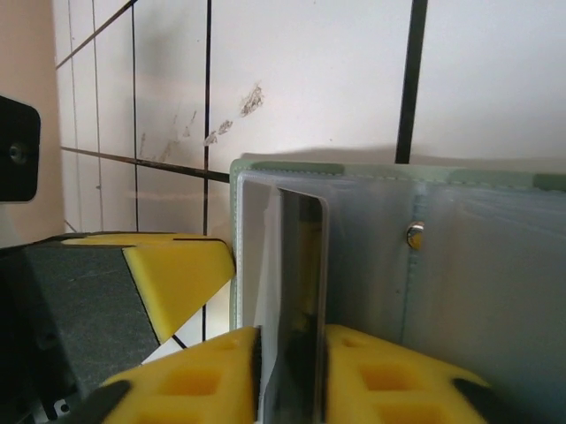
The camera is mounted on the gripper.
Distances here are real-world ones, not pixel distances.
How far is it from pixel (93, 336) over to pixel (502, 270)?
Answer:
Approximately 4.8 inches.
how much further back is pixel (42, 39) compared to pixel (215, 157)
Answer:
Just about 12.7 inches.
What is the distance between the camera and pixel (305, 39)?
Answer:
Maybe 4.2 inches.
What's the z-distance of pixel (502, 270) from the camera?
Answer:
Close to 2.7 inches.
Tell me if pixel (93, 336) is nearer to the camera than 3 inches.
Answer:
no
